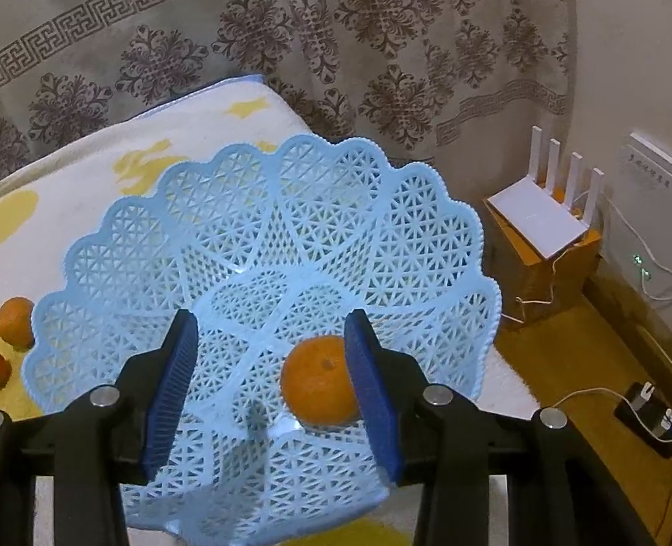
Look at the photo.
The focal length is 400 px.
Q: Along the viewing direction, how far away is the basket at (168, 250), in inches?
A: That's 9.1 in.
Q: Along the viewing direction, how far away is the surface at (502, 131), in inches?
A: That's 32.5 in.
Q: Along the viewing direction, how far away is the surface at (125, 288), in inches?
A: That's 8.3 in.
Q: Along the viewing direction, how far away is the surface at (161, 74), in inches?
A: That's 19.4 in.
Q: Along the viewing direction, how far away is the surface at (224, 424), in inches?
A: That's 6.9 in.
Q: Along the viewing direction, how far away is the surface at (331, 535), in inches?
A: That's 5.4 in.
